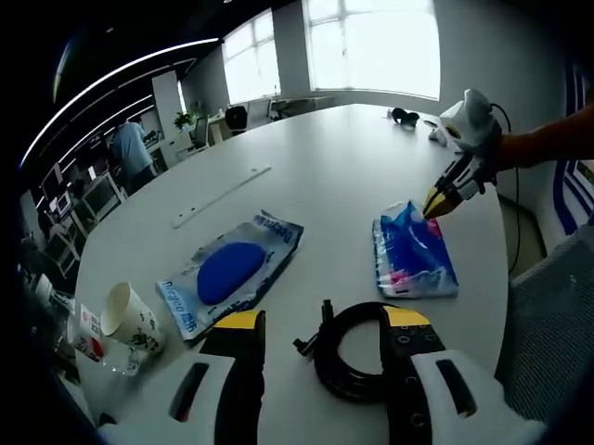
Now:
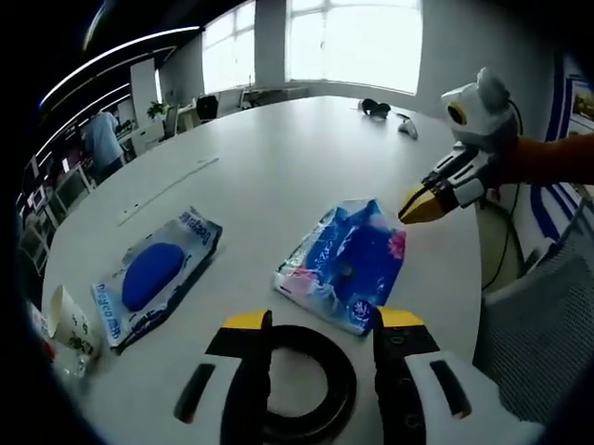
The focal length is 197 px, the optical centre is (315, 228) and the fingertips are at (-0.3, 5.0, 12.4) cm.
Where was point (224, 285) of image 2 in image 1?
[310, 275]
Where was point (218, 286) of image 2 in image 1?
[305, 277]
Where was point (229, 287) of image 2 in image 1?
[316, 277]
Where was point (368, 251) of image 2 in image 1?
[423, 243]
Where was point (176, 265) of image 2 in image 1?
[258, 261]
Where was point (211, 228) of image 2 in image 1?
[291, 228]
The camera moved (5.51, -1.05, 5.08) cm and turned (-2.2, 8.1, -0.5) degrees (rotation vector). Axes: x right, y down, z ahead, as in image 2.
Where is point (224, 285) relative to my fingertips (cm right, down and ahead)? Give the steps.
In image 1: (310, 275)
Lens distortion: too large to triangulate
Depth ≈ 18.5 cm
Right of the camera ≈ -9.6 cm
Down from the camera ≈ 6.0 cm
From the fingertips = (right, down, depth) - fingertips = (-9.6, 6.0, 18.5) - (-0.3, 5.0, 12.4) = (-9.3, 1.0, 6.1) cm
Is that point where the fingertips would close? no
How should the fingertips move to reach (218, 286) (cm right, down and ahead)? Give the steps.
In image 1: (305, 277)
Lens distortion: too large to triangulate
Depth ≈ 18.2 cm
Right of the camera ≈ -10.1 cm
Down from the camera ≈ 6.2 cm
From the fingertips = (right, down, depth) - fingertips = (-10.1, 6.2, 18.2) - (-0.3, 5.0, 12.4) = (-9.8, 1.2, 5.8) cm
Is that point where the fingertips would close? no
